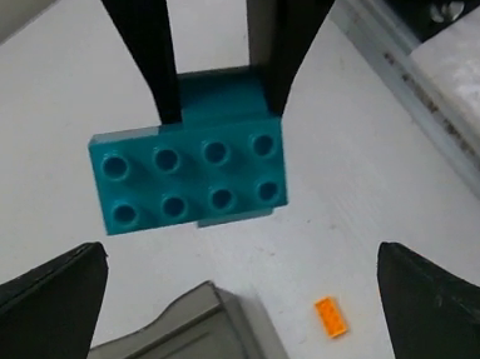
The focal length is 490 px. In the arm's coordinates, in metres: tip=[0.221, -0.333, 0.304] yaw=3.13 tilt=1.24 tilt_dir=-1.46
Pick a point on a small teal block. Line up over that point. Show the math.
Small teal block: at (209, 169)
Going straight down, the gripper lands at: (370, 323)
Gap right in the image ~ -0.010 m
Gap up in the image ~ 0.030 m
Image right, in the arm's axes = (cos(yaw), sin(yaw)) = (cos(3.13), sin(3.13)) = (-1.000, 0.012)
Image up, in the arm's axes = (-sin(yaw), cos(yaw)) = (-0.012, -1.000)
Move = gap right * image right + gap up * image up = -0.010 * (-1.000, 0.012) + 0.030 * (-0.012, -1.000) = (0.010, -0.030) m
New position = tip + move = (0.221, -0.333) + (0.010, -0.030) = (0.231, -0.363) m
Distance to move = sqrt(0.010**2 + (-0.030)**2) = 0.032 m
Already lined up (within 0.02 m)? 0.032 >= 0.02, so no
